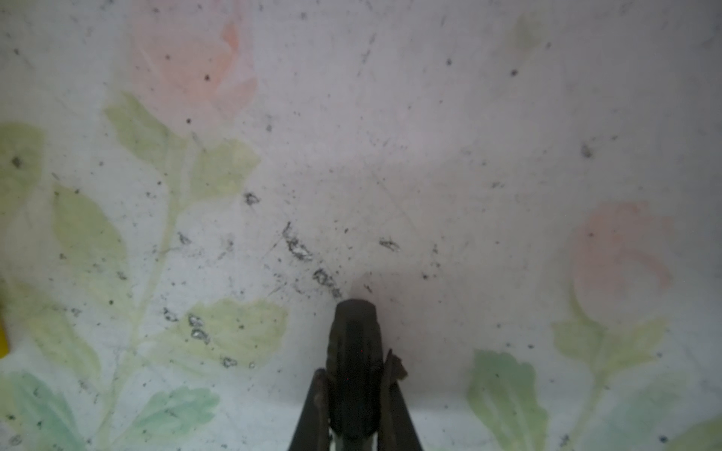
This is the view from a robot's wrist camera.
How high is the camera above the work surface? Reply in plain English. It's 3.4 inches up.
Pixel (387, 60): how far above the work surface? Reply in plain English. It's 0.0 inches up.
